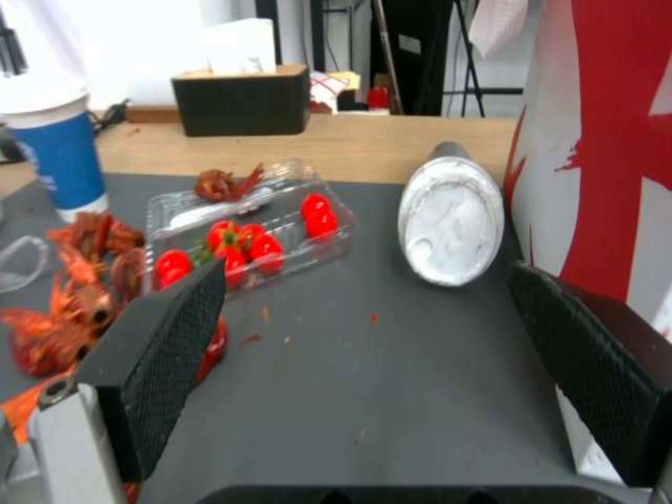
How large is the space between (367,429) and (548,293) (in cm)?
15.5

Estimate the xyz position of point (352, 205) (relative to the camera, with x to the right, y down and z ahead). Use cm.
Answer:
(1.9, -4.6, 42.4)

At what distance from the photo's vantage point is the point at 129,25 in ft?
2.042

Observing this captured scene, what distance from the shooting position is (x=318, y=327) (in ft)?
0.951

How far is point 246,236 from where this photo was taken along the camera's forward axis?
0.332 meters

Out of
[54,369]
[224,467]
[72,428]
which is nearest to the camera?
[72,428]

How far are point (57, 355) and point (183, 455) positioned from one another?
120 mm

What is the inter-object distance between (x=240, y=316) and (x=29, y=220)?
0.348m

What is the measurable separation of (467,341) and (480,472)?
8.5 centimetres

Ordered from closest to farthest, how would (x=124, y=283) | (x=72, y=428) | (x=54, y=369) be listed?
(x=72, y=428), (x=54, y=369), (x=124, y=283)

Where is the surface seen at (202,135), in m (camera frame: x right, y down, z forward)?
(-0.247, -0.164, 0.616)

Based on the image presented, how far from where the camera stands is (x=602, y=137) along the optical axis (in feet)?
0.607

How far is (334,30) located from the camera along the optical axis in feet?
5.025

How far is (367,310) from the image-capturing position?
302mm

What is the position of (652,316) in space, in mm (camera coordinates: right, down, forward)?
(140, 20, 148)

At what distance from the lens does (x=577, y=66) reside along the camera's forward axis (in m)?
0.211

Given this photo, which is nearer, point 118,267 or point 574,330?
point 574,330

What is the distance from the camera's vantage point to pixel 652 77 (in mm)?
151

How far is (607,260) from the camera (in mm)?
179

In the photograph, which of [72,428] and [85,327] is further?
[85,327]

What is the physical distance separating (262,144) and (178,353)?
1.717ft

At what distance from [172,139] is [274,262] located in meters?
0.416
